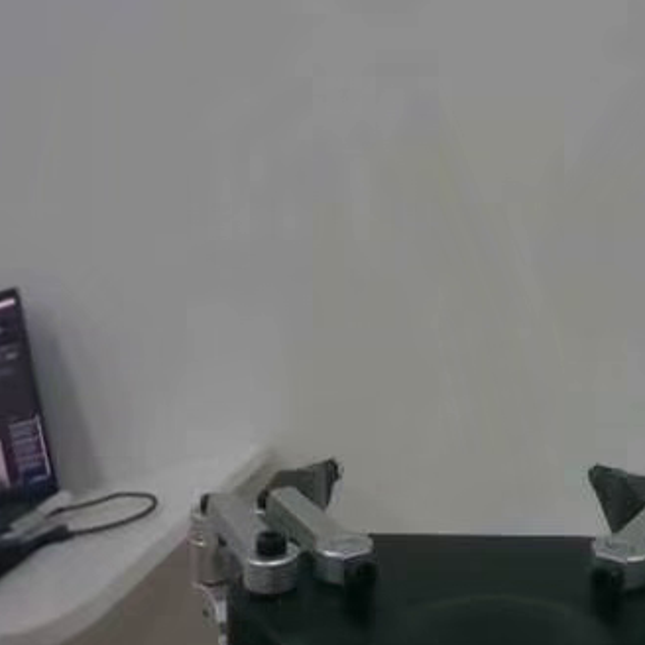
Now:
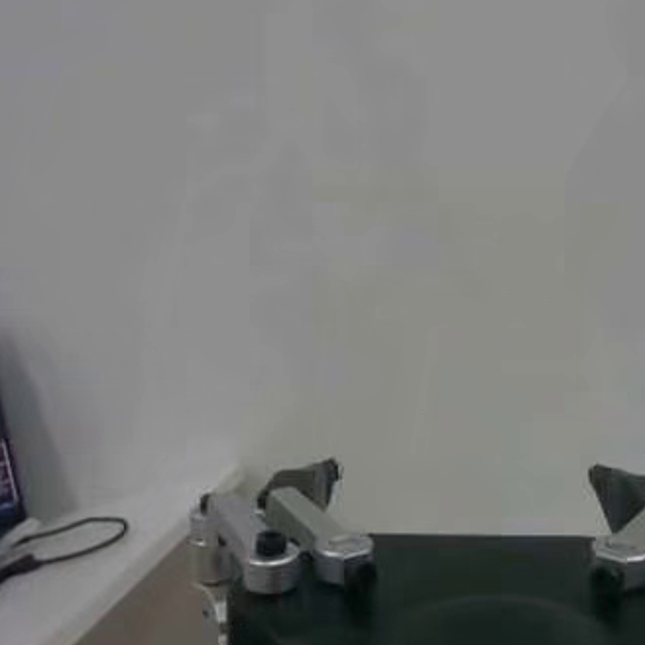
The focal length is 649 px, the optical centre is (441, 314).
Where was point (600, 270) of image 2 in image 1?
[626, 264]
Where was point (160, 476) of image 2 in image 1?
[186, 455]
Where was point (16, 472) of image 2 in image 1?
[49, 446]
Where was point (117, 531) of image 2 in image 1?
[146, 506]
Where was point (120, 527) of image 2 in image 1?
[150, 502]
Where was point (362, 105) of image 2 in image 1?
[394, 94]
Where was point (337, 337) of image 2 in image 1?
[362, 323]
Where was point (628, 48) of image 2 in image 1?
out of view
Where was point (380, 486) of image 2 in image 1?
[401, 472]
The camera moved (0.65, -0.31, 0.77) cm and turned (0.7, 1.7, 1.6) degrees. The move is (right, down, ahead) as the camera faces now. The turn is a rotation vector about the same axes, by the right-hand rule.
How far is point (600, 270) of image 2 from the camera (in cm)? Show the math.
Match in image 1: (626, 264)
Lens distortion: small
Corrected for the turn = (626, 264) rotated by (-0.7, -1.7, -1.6) degrees = (604, 268)
Parallax in x = 604 - 600 = 4 px, too small to triangulate
Depth ≈ 68.9 cm
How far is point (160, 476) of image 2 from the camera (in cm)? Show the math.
Match in image 1: (186, 455)
Lens distortion: small
Corrected for the turn = (186, 455) rotated by (-0.7, -1.7, -1.6) degrees = (167, 473)
Parallax in x = 167 - 160 = 7 px, too small to triangulate
Depth ≈ 76.7 cm
